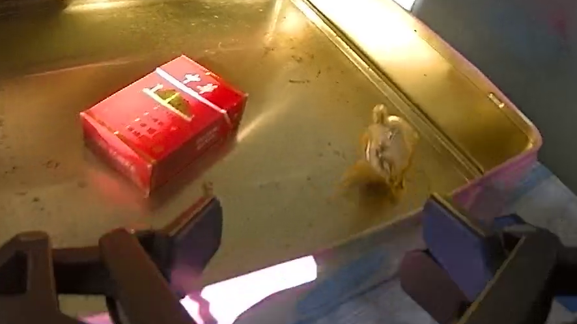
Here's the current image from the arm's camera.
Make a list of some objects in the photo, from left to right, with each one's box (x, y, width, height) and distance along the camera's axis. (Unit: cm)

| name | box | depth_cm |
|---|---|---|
| red cigarette box | [80, 55, 167, 138] | 24.8 |
| small yellow wrapped candy | [351, 104, 67, 91] | 29.6 |

